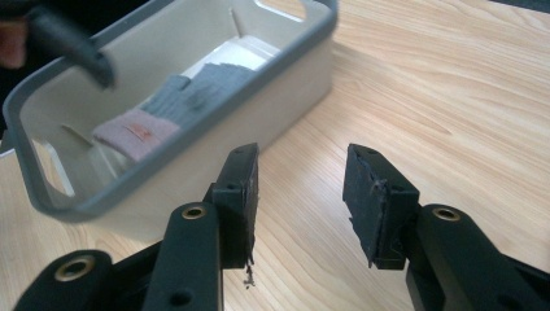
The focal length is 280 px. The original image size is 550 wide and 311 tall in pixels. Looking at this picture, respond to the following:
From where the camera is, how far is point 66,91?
0.284 metres

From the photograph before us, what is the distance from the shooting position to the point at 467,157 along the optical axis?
222 millimetres

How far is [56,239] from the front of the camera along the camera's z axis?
262 mm

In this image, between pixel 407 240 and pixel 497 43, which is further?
pixel 497 43

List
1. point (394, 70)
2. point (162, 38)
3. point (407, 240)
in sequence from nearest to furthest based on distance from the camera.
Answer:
point (407, 240)
point (394, 70)
point (162, 38)

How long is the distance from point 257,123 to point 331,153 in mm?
71

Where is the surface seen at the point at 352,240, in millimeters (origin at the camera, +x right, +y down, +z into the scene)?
(58, 62, 207)

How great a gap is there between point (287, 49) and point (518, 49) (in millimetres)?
237

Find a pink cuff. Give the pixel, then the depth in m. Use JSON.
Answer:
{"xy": [136, 134], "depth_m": 0.250}

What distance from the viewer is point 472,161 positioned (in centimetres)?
22.0

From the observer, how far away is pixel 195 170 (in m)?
0.213

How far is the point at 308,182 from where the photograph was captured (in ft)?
0.787

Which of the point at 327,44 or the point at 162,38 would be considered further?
the point at 162,38

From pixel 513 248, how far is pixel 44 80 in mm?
410

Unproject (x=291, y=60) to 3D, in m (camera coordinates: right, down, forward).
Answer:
(0.013, -0.072, 0.210)

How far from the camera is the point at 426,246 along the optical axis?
64mm

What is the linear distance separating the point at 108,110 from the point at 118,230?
6.91 inches

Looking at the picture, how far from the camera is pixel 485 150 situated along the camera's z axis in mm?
222
